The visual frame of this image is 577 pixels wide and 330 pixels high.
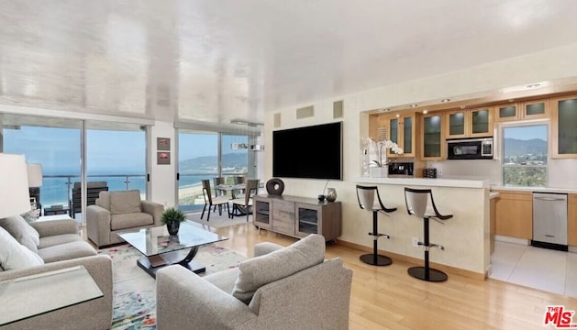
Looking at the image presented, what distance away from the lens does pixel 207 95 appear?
444 centimetres

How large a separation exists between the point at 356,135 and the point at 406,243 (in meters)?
1.66

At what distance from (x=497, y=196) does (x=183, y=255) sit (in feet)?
14.7

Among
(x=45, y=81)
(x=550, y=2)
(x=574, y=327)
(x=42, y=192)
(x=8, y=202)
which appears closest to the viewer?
(x=8, y=202)

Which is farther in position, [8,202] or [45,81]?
[45,81]

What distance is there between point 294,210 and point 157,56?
113 inches

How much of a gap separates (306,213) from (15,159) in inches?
139

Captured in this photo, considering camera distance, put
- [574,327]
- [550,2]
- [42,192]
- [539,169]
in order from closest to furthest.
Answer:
1. [550,2]
2. [574,327]
3. [539,169]
4. [42,192]

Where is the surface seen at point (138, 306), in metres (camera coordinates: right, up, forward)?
(-1.33, -1.25, 2.56)

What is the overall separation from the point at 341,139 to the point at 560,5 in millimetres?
2833

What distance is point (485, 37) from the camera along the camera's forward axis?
7.92 feet

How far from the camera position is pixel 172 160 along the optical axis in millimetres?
7191

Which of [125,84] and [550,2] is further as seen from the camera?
[125,84]

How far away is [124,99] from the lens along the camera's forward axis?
4.71 meters

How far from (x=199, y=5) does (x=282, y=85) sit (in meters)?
2.04

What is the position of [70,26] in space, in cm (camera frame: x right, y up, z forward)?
(-167, 106, 221)

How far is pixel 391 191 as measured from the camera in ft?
13.1

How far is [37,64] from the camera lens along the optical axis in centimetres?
306

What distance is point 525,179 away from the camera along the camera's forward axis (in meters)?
4.78

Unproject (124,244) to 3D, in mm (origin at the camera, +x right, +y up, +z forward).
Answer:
(-2533, -1223, 4461)

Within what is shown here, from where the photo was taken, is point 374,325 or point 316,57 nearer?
point 374,325

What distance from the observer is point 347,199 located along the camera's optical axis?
4486 millimetres

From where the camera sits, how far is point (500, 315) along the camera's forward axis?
2429 mm
